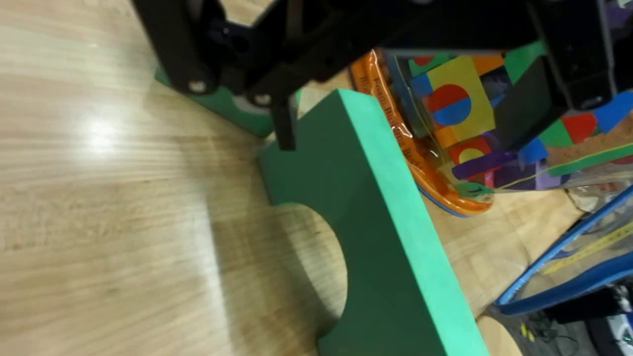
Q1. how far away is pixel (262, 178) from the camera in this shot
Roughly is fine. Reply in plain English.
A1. Roughly 0.22 m from the viewpoint.

